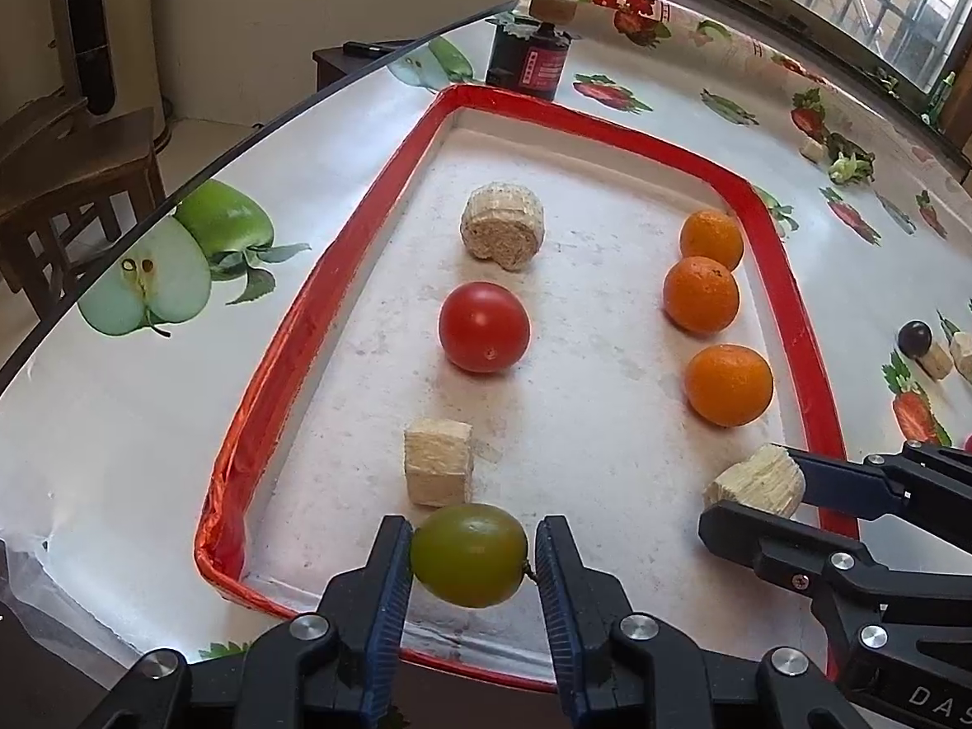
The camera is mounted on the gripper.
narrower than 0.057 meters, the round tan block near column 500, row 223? yes
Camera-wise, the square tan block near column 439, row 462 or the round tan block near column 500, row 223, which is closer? the square tan block
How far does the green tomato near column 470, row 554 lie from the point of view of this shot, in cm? ~11.0 centimeters
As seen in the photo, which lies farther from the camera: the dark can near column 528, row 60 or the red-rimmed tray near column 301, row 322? the dark can
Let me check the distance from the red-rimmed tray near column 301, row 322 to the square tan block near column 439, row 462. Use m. ~0.062 meters
